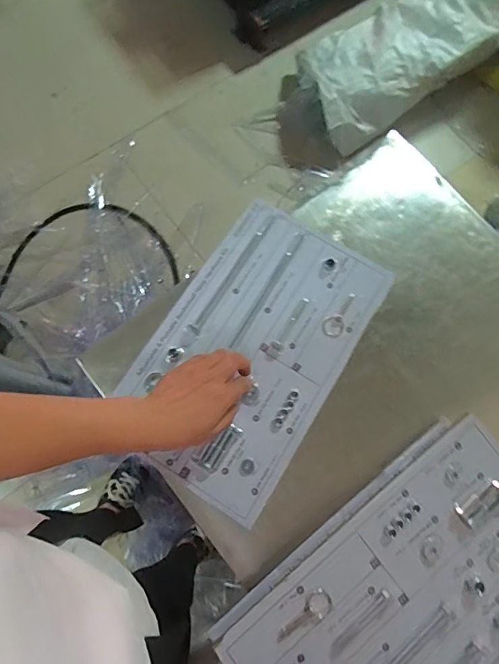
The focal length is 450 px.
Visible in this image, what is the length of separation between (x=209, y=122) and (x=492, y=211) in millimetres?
1206

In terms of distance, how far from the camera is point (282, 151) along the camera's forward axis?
1.798 metres

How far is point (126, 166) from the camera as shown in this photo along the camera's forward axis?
1769 mm

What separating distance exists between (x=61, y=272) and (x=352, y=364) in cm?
131.7

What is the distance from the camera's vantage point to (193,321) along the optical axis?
2.080 feet

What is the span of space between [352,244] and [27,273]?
1324 millimetres

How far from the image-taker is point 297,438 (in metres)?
0.600

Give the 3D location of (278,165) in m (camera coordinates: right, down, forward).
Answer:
(0.117, -0.667, 1.781)

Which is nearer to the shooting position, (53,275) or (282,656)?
(282,656)

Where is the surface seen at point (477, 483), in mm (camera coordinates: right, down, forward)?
(281, 188, 550)

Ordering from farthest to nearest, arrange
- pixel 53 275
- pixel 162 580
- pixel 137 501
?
pixel 53 275, pixel 137 501, pixel 162 580

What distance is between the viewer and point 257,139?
1.824 m

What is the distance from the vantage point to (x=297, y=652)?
1.645ft

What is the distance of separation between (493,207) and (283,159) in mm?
856

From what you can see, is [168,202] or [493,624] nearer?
[493,624]

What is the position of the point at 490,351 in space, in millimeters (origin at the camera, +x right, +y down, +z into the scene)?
(360, 29, 666)

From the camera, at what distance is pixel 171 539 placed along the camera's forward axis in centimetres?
128.7

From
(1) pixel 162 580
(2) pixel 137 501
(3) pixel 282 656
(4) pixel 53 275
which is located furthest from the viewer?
(4) pixel 53 275

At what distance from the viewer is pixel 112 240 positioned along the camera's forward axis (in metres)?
1.655

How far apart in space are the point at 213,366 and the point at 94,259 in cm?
124.8

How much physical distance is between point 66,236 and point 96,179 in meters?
0.276

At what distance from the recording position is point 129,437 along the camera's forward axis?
1.482 feet

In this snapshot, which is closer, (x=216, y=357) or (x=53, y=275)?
(x=216, y=357)
